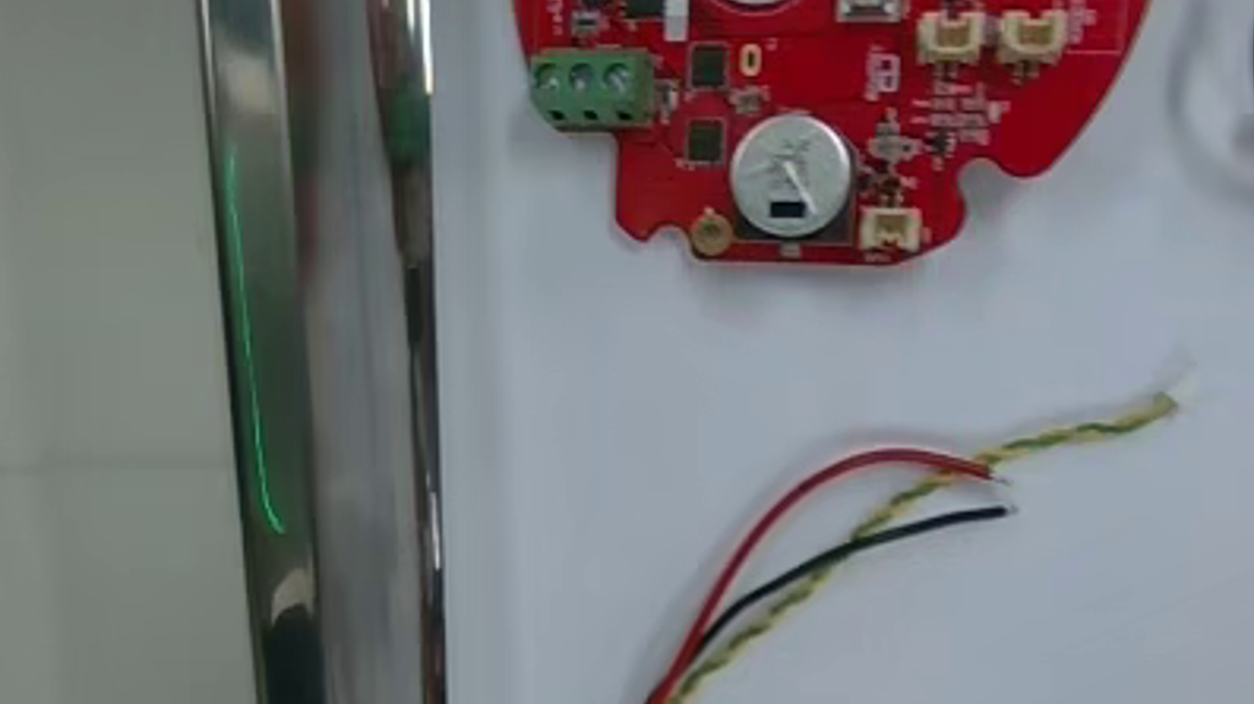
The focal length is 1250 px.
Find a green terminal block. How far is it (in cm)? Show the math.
Pixel: (563, 86)
Opposite edges: (532, 88), (652, 88)
Size in pixels = 652 - 532 = 120 px
Actual size ≈ 1.8 cm
Depth = focal length × actual size / size in pixels = 1250 × 1.8 / 120 = 18.8 cm
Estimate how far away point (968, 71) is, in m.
0.174
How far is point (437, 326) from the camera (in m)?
0.198
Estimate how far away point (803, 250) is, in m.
0.185
